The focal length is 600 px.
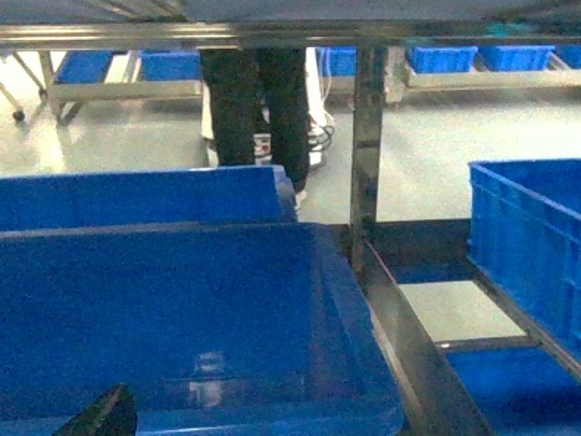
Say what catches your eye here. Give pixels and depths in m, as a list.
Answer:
- shelf rail (436, 392): 0.556 m

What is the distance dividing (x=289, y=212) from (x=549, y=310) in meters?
0.33

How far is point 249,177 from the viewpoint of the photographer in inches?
35.78

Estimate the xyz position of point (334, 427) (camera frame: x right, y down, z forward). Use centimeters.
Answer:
(2.1, 9.8, 27.1)

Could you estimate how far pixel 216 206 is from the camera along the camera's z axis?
0.92 metres

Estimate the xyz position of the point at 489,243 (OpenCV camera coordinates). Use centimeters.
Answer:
(29.9, 3.9, 87.9)

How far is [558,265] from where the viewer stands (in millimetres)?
658

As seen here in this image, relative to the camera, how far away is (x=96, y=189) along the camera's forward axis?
0.91m

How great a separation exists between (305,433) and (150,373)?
1.274 feet

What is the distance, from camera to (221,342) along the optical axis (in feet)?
2.02

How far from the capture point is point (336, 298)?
1.354 feet

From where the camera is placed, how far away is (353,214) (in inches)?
37.70

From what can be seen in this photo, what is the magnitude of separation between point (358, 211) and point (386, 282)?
0.633ft

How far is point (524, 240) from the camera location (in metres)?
0.75
